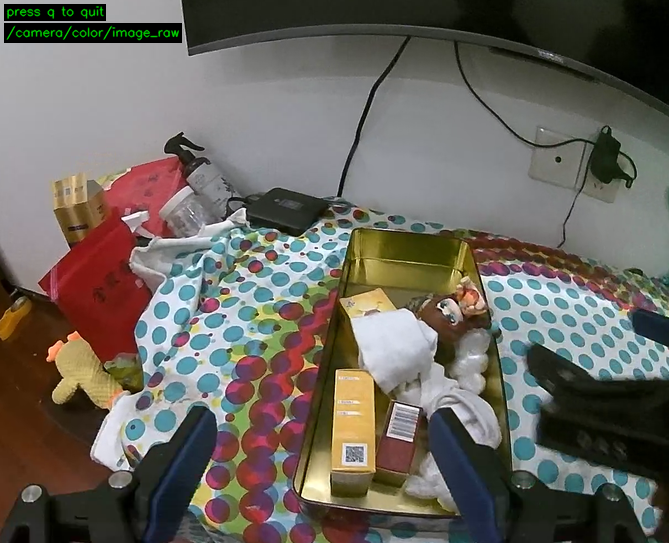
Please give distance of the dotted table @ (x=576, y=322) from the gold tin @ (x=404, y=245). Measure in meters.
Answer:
0.262 metres.
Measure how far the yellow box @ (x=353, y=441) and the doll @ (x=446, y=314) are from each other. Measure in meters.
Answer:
0.133 metres.
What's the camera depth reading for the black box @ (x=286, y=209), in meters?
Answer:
0.541 metres.
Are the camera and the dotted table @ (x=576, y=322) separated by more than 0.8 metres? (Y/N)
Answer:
N.
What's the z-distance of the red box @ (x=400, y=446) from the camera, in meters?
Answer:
0.225 metres.
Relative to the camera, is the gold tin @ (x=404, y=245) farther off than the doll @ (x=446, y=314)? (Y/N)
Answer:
Y.
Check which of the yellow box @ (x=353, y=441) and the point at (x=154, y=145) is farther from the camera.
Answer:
The point at (x=154, y=145).
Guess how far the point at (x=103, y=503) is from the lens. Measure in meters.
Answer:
0.053 metres.
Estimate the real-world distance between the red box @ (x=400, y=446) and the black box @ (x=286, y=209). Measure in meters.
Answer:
0.412 metres.
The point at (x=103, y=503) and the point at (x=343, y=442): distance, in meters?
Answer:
0.178 metres.
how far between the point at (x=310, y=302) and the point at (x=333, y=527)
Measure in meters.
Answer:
0.256 metres.
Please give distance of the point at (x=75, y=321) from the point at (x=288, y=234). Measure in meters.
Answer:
0.334 metres.
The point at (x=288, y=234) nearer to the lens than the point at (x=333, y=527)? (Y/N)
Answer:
N.
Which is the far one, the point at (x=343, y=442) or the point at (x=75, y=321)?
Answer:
The point at (x=75, y=321).
